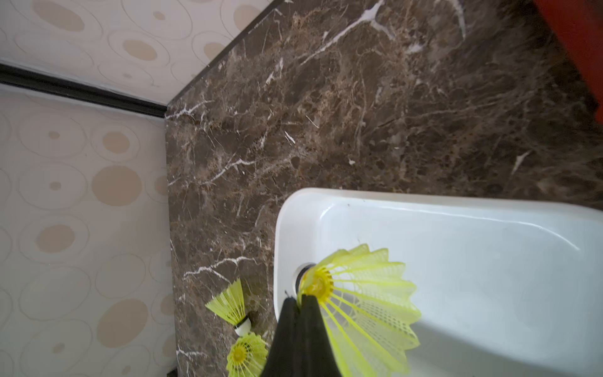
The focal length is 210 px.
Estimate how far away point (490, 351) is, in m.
0.167
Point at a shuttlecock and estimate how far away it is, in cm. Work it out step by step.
Position in the image: (227, 304)
Opposite edges: (222, 292), (250, 328)
Size in the image = √((250 - 222)² + (328 - 292)²) = 46 px
Real size ≈ 7.7 cm
Depth = focal length × real size / size in the image = 210 × 7.7 / 46 = 35.2 cm
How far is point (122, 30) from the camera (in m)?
0.394
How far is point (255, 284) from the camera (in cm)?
35.5
